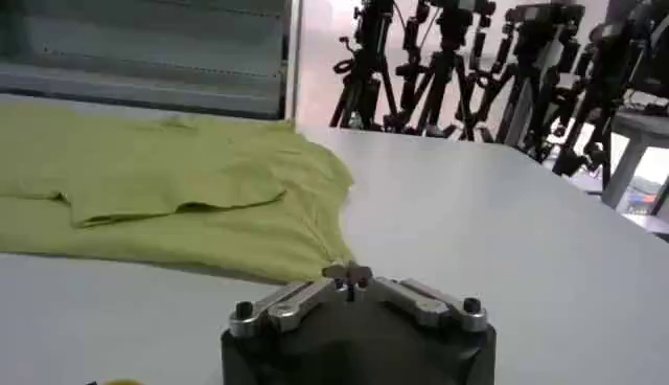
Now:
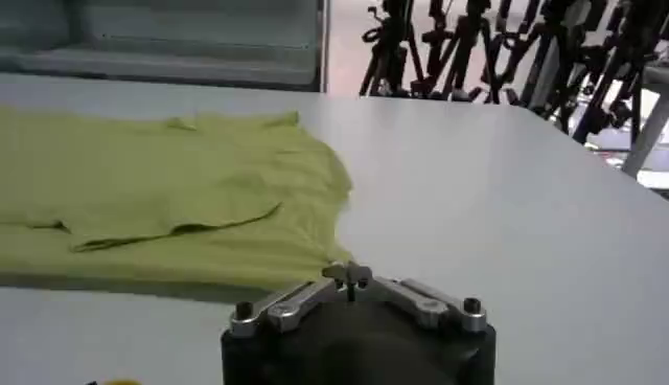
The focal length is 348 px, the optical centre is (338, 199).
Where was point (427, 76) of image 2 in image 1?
[400, 111]
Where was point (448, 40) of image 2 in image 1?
[423, 74]
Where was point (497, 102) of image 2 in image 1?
[471, 139]
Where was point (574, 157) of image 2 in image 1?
[583, 207]
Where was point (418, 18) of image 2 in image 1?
[391, 52]
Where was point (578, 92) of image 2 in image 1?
[549, 134]
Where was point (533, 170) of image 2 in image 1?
[541, 224]
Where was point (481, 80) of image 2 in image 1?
[455, 117]
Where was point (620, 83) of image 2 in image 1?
[592, 126]
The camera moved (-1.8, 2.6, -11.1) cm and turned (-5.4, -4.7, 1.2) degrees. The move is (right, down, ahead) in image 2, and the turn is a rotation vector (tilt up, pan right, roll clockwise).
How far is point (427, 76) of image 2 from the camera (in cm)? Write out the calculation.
In image 1: (400, 111)
Lens distortion: small
Corrected for the turn = (400, 111) rotated by (5.4, 4.7, -1.2) degrees = (430, 71)
Shift in y = 71 - 76 = -5 px, too small to triangulate
Estimated depth: about 121.9 cm
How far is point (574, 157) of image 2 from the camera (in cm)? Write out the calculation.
In image 1: (583, 207)
Lens distortion: small
Corrected for the turn = (583, 207) rotated by (5.4, 4.7, -1.2) degrees = (629, 168)
Shift in x = 629 - 574 = 55 px
Pixels from centre = 629 - 338 = 291 px
Depth = (focal length * move right - pixels from centre * move ahead) / shift = (348 * (-1.8) - 291 * (-11.1)) / 55 = (-626.4 - (-3230.1)) / 55 = 2603.7 / 55 = 47.3 cm
